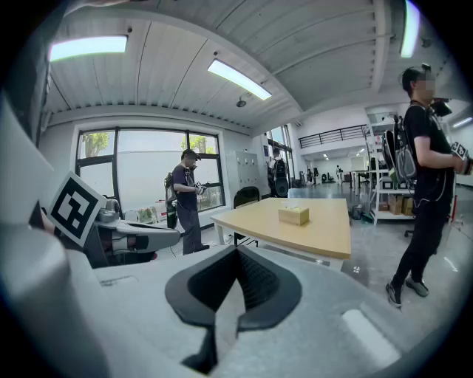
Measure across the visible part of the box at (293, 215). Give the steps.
Actual span ≈ 18.1 cm
Edges: (278, 215), (309, 215)
Apparent span = 309 − 278 = 31 px
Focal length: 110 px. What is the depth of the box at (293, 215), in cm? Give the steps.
Distance from the camera = focal length × actual span / apparent span = 110 × 18.1 / 31 = 64.2 cm
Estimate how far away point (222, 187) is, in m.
3.179
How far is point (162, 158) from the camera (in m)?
2.125
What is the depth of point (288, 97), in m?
1.742
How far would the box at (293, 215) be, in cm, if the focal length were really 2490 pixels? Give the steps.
Distance from the camera = focal length × actual span / apparent span = 2490 × 18.1 / 31 = 1453.8 cm
